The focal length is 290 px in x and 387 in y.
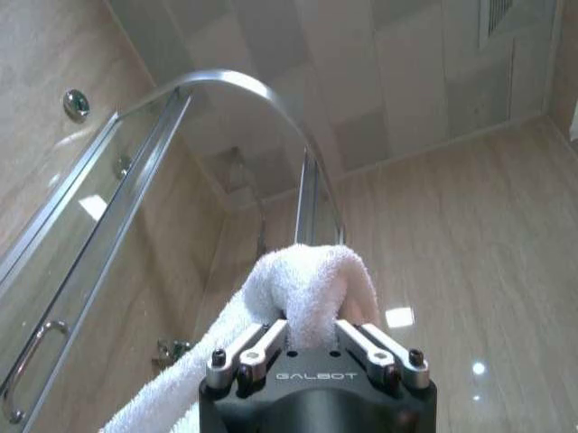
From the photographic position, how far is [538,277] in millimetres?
1177

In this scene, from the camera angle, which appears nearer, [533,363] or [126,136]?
[533,363]

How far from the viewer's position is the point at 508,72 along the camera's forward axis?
149.9cm

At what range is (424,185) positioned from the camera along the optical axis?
1.647m

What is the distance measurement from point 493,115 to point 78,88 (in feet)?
6.832

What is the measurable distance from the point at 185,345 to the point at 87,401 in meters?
0.418

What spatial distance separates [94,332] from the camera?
119.4 cm

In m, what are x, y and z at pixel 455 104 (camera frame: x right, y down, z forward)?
(0.889, -0.470, 1.611)

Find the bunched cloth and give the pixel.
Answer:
[312,292]

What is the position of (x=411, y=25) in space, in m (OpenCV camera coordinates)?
(0.575, -0.702, 1.431)

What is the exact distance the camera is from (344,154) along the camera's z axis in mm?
1842

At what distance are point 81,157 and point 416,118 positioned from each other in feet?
5.520

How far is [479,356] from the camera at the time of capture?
111.4 centimetres

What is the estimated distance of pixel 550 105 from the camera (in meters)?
1.542

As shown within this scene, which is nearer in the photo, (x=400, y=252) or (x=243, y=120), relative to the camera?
(x=400, y=252)

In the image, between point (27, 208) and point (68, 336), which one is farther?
point (27, 208)

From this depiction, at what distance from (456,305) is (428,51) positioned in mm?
935

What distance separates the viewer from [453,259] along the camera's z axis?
1.355 meters
